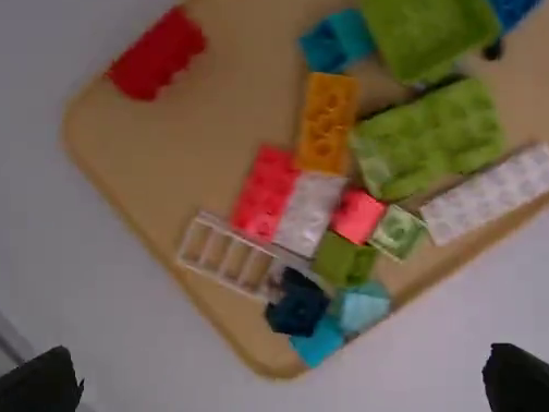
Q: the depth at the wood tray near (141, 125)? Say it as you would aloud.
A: three hundred thirteen millimetres
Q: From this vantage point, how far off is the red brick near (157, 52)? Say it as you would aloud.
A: two hundred seventy-five millimetres
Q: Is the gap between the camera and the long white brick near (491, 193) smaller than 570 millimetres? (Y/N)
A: Y
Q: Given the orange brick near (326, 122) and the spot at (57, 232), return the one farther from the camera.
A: the spot at (57, 232)
